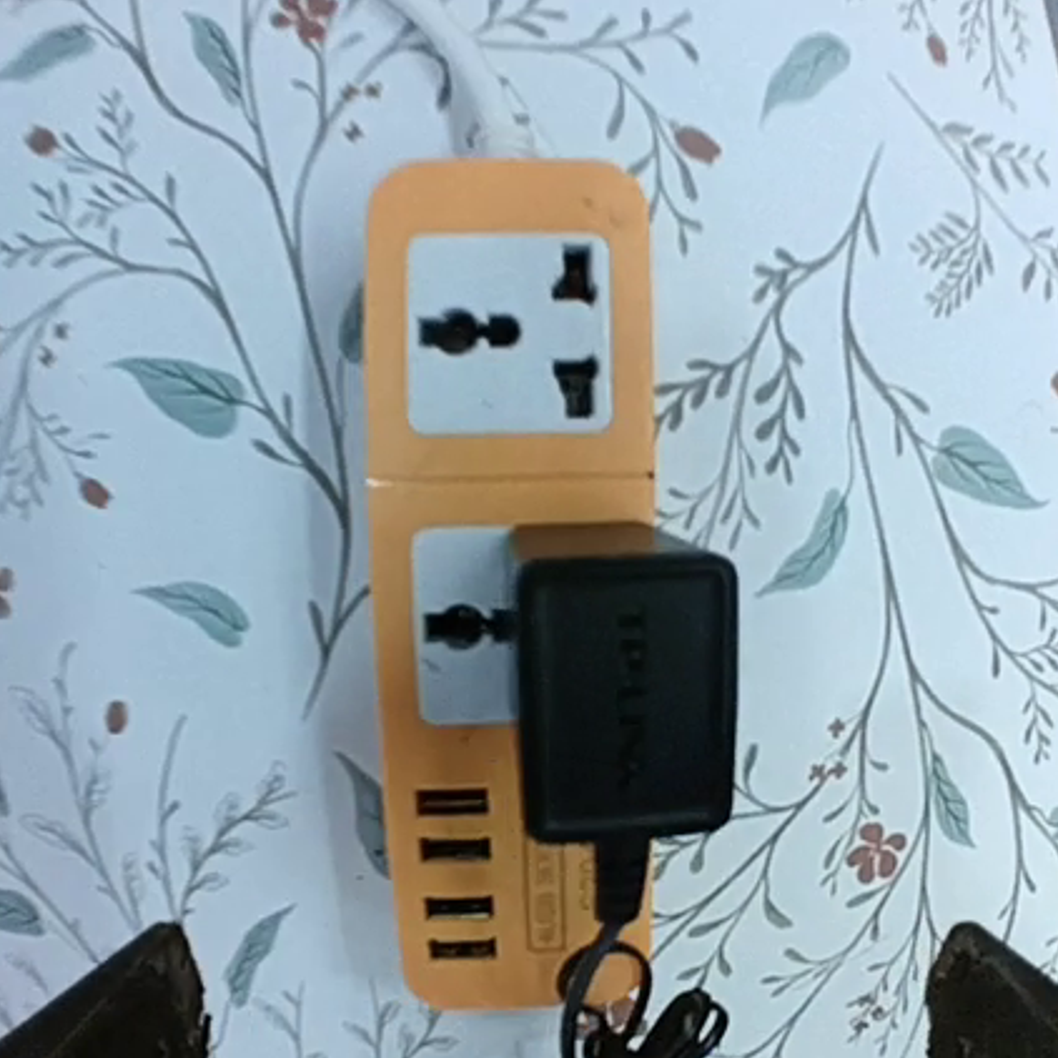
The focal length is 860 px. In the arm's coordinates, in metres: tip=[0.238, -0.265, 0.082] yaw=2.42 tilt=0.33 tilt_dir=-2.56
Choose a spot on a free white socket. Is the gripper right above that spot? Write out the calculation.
Free white socket: pixel (487, 389)
Spot straight below the gripper: (537, 810)
Offset right in the picture ≈ -0.007 m
Offset up in the picture ≈ 0.072 m
Picture right, in the arm's axes = (cos(yaw), sin(yaw)) = (cos(2.42), sin(2.42)) = (-0.751, 0.661)
Picture up, in the arm's axes = (-sin(yaw), cos(yaw)) = (-0.661, -0.751)
Move = offset right × picture right + offset up × picture up = -0.007 × (-0.751, 0.661) + 0.072 × (-0.661, -0.751) = (-0.042, -0.059) m
Target = tip + move = (0.238, -0.265) + (-0.042, -0.059) = (0.196, -0.324) m
Length of the move = √((-0.042)² + (-0.059)²) = 0.072 m
Lined up (within 0.02 m)? 0.072 ≥ 0.02, so no
